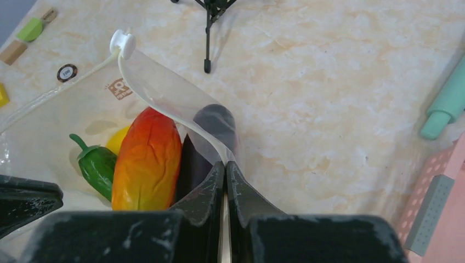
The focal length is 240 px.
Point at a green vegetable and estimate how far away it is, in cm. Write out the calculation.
Pixel: (98, 164)
Opposite edges: (83, 176), (107, 149)
Size in the image = √((107 - 83)² + (176 - 149)²) = 36 px
Actual size ≈ 2.7 cm
Distance from the camera = focal length · actual size / size in the image = 240 · 2.7 / 36 = 18.0 cm
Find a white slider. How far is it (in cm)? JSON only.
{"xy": [122, 43], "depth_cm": 13.6}
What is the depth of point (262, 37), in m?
0.41
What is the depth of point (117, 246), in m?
0.03
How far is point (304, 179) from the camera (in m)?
0.32
